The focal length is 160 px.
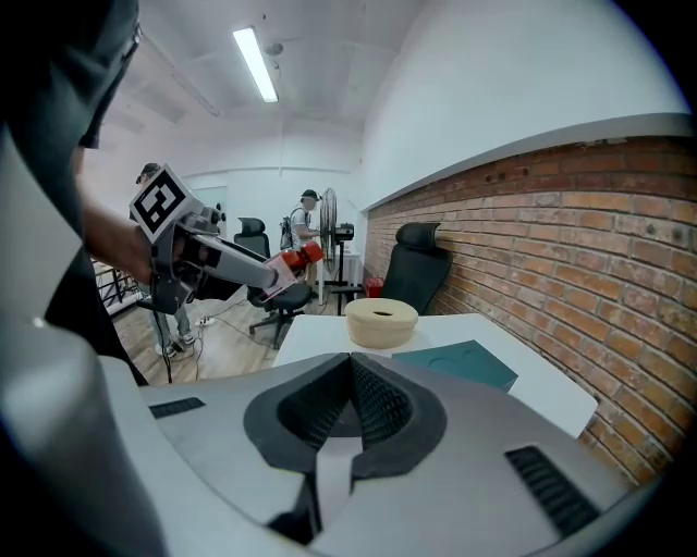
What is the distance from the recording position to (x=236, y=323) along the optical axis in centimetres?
169.1

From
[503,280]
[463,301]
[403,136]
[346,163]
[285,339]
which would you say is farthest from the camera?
[346,163]

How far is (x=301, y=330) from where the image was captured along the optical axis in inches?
19.91

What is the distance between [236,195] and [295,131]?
168.6cm

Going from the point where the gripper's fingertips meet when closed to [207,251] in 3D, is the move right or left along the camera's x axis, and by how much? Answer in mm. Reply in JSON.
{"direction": "left", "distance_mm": 143}

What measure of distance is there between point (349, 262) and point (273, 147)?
2.678 m

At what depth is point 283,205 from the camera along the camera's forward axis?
2845mm

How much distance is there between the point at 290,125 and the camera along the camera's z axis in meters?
2.441

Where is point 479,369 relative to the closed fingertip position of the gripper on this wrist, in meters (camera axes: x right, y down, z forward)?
(0.274, 0.146, 0.154)

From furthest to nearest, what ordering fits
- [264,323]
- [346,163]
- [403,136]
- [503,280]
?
[346,163] → [264,323] → [403,136] → [503,280]

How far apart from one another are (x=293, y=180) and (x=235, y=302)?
7.775ft

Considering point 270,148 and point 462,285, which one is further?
point 270,148

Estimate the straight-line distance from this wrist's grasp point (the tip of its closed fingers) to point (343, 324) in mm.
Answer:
467

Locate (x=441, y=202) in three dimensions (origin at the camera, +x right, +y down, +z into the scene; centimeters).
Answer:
(59.8, -46.5, 95.6)

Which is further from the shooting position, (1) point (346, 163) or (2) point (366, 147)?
(1) point (346, 163)

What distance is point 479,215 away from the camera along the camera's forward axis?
0.662 meters

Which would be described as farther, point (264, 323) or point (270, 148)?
point (270, 148)

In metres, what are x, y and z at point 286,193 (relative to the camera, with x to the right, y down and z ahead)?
(-1.195, -1.510, 2.800)

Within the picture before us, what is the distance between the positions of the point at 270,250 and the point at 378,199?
226.2 centimetres

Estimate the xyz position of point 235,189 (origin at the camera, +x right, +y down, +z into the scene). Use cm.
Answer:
(-223.5, -163.0, 262.2)

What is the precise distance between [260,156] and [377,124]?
2.210m

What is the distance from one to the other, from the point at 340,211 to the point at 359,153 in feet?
4.016

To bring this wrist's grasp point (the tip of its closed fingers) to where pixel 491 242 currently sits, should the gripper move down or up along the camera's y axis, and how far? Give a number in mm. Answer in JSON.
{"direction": "up", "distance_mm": 195}

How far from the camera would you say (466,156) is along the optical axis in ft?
1.814

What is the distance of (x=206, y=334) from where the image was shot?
1392 millimetres

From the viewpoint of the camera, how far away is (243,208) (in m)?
2.740

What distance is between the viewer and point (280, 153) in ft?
8.455
